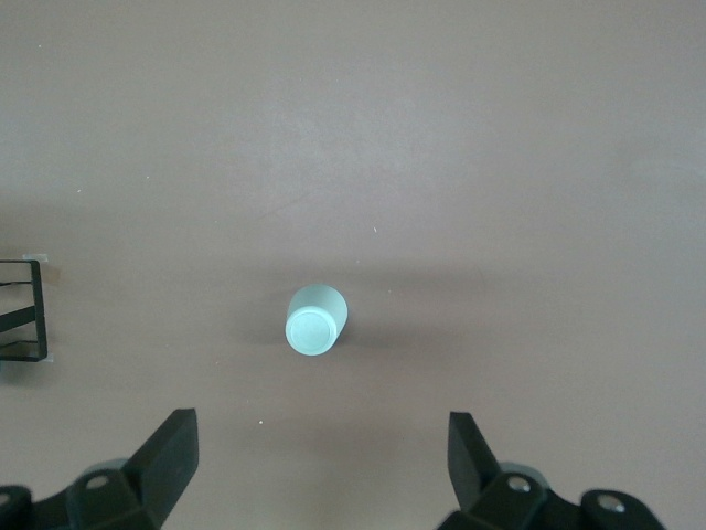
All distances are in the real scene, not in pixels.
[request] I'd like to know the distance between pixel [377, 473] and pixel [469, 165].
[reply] Approx. 42.8cm.
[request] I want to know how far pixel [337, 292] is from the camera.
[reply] Approx. 54.5cm.
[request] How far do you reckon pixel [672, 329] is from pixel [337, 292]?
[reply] Approx. 44.2cm.
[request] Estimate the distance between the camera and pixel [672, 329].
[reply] Approx. 55.4cm.
